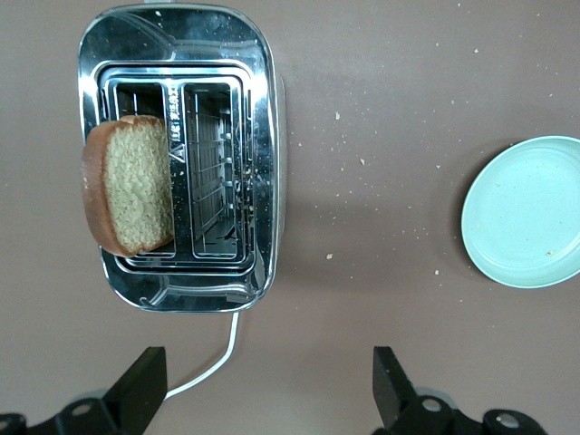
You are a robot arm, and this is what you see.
Operator: Looking at the picture, are the fingertips to the right or to the left of the toaster?
Robot: Right
Operator: In the camera view, which horizontal direction from the gripper is the pale mint-green plate located at (520, 219) in?
Robot: Right
Operator: Determine whether a 8.2 centimeters forward translation of the gripper moves the fingertips beyond the point level with the toaster.
Robot: No
